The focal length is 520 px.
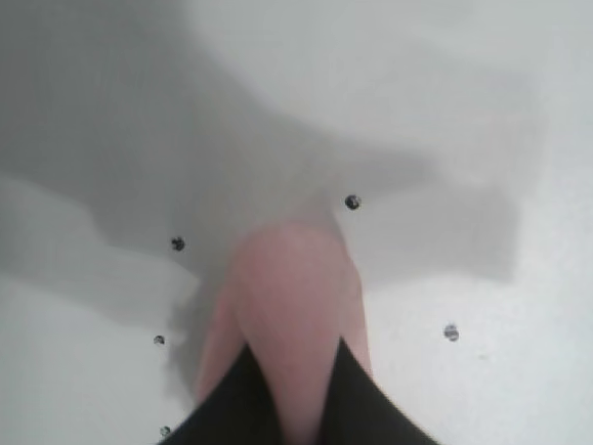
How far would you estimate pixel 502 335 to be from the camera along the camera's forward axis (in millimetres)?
141

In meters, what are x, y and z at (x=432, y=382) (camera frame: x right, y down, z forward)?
(0.037, 0.044, 0.145)

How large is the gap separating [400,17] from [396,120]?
23mm

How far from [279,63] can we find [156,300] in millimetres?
70

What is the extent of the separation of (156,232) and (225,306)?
2.7 centimetres

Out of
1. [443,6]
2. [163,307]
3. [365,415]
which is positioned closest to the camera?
[365,415]

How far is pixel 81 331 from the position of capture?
5.75 inches

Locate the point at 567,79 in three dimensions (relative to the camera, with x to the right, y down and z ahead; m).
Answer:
(0.064, -0.034, 0.124)

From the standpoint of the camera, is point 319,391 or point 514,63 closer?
point 319,391

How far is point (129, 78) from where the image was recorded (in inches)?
5.07

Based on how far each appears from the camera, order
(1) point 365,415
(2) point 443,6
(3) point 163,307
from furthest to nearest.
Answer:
(3) point 163,307 → (2) point 443,6 → (1) point 365,415

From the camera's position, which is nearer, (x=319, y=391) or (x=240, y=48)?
(x=319, y=391)

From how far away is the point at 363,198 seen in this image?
13.3 cm

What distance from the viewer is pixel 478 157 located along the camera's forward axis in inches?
5.10

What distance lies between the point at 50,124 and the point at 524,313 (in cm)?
13.1

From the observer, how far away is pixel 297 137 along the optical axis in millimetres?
130

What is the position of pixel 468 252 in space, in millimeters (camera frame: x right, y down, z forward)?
(44, 8, 136)

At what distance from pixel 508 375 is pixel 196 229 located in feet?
0.30

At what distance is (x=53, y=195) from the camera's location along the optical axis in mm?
137

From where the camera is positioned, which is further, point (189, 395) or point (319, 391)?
point (189, 395)

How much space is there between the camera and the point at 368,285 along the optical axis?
0.14m

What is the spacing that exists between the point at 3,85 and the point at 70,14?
0.081 ft

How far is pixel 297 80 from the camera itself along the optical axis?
0.13 metres
